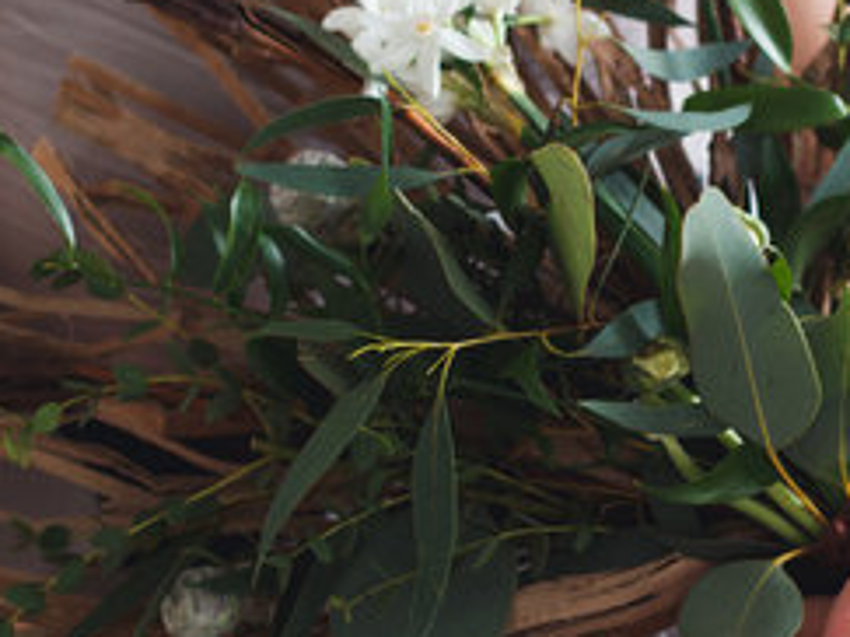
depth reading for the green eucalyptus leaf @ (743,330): 36.4 inches.
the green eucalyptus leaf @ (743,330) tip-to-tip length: 3.0 inches.
